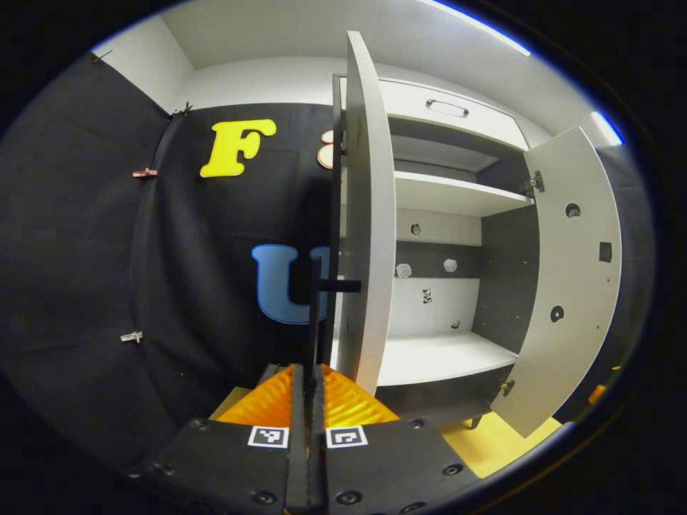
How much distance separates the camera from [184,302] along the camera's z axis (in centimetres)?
65.0

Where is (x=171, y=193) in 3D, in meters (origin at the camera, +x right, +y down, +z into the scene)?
(-0.608, -0.272, 0.624)

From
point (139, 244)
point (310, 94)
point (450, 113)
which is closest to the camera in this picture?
point (450, 113)

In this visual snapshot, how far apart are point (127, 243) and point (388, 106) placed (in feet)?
3.060

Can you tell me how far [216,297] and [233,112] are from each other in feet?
2.826

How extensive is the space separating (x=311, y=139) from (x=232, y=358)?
0.981 metres

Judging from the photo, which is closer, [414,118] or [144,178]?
[414,118]

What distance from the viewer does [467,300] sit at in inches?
27.04

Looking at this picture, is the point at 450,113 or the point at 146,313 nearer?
the point at 450,113

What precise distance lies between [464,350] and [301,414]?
24.10 inches

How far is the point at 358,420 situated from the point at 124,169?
1013 millimetres

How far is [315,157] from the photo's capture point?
0.764m

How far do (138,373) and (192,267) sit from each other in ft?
1.950

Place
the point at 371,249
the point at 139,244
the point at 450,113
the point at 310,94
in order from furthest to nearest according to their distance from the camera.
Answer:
1. the point at 310,94
2. the point at 139,244
3. the point at 450,113
4. the point at 371,249

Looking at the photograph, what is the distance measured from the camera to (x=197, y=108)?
2.315 ft

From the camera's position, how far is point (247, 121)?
705 millimetres

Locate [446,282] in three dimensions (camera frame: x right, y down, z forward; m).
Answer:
(0.335, 0.088, 0.687)

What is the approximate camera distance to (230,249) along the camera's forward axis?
0.702 metres

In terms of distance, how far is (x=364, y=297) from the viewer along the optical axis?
0.141 m

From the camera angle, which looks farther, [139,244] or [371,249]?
[139,244]

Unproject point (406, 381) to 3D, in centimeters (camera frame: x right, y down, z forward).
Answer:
(14.0, 28.6, 39.7)

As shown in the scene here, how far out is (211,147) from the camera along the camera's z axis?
2.228 feet

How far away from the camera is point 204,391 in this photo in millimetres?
645
